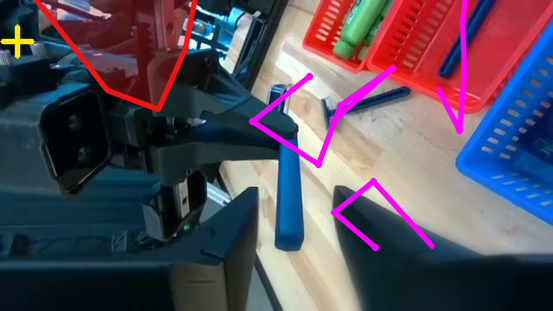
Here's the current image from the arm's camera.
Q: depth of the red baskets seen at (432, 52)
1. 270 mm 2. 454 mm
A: 1.
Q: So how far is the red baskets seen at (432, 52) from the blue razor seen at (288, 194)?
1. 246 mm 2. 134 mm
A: 1.
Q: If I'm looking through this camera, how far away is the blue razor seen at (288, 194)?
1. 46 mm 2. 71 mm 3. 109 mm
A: 3.
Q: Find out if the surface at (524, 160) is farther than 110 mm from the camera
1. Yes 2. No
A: 1.
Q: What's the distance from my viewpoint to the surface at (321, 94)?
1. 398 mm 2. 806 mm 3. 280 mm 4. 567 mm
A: 1.
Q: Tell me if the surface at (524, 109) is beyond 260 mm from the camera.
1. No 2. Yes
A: 1.
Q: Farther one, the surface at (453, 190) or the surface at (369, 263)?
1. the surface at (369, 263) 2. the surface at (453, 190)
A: 2.
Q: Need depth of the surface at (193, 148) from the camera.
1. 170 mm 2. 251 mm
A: 1.
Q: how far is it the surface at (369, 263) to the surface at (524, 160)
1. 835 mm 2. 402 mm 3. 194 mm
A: 3.
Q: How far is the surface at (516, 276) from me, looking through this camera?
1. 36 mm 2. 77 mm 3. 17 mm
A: 1.
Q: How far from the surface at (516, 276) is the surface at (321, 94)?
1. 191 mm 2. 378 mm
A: 2.
